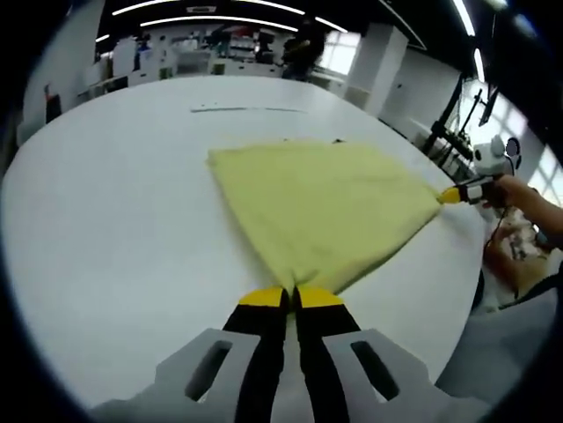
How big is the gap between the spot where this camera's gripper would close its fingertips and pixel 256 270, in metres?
0.03

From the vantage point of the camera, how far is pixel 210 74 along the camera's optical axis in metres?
1.60

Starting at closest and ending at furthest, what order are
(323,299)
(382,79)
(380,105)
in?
1. (323,299)
2. (382,79)
3. (380,105)

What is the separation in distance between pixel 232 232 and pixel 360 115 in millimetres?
705

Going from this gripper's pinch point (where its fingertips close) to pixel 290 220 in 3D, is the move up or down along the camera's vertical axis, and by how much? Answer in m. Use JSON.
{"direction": "up", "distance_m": 0.039}

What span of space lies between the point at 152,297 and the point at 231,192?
0.408ft

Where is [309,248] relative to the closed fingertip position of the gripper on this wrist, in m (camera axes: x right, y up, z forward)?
(0.018, 0.017, 0.023)

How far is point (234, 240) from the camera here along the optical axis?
0.15 meters

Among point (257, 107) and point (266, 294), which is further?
point (257, 107)

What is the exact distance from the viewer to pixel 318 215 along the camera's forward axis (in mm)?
177

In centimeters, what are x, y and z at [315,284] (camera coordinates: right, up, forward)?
(1.9, -5.5, 12.6)

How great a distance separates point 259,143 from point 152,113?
28.9 cm

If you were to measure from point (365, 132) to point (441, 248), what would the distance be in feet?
1.25

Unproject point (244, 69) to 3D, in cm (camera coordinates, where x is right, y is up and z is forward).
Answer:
(-54.0, 163.9, 173.1)

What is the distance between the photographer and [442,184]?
1.311ft

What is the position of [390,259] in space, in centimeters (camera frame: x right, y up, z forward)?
(10.7, -5.5, 17.3)

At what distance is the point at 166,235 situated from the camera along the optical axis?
135mm

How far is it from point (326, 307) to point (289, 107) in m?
0.50

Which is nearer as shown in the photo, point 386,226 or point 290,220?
point 290,220

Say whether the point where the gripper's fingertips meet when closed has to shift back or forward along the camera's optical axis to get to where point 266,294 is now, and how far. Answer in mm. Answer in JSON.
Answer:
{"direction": "back", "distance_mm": 25}

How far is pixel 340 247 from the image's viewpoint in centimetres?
15.5

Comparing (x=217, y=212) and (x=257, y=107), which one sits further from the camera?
(x=257, y=107)

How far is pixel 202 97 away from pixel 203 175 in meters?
0.36

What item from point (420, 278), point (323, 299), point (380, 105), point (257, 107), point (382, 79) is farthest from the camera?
point (380, 105)

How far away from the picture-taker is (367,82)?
3.33 meters

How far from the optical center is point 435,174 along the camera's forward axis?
437mm

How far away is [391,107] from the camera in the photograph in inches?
154.79
